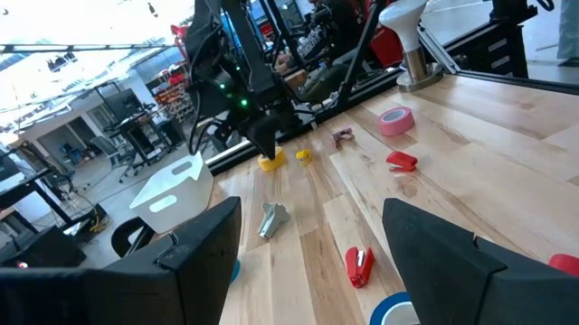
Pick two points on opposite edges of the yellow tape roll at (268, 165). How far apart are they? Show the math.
Real size ≈ 5.7 cm
Edge pixels: (261, 166), (284, 153)
Size in pixels = √((284 - 261)² + (166 - 153)²) = 26 px
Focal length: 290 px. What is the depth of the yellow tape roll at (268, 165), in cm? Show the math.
Distance from the camera = focal length × real size / size in pixels = 290 × 5.7 / 26 = 63.6 cm
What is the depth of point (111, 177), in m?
4.781
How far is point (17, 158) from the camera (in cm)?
358.9
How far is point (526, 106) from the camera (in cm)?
40.5
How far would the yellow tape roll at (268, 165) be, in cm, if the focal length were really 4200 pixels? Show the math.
Distance from the camera = focal length × real size / size in pixels = 4200 × 5.7 / 26 = 920.8 cm
